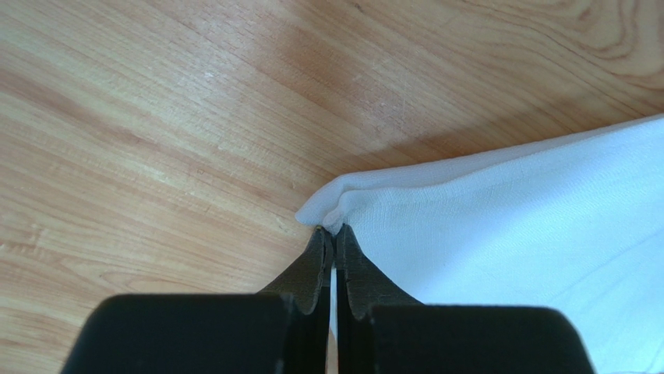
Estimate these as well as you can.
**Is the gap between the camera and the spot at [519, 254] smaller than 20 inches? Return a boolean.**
True

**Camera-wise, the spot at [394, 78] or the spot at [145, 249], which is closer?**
The spot at [394, 78]

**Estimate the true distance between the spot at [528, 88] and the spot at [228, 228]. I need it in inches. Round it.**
6 inches

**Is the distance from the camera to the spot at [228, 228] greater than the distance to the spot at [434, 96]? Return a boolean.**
True

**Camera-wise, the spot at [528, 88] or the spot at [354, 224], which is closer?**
The spot at [528, 88]

